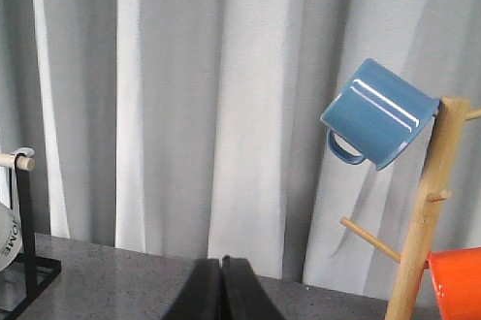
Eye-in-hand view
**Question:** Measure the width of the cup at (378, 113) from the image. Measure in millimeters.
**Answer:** ~66mm

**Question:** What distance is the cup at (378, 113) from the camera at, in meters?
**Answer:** ~0.372m

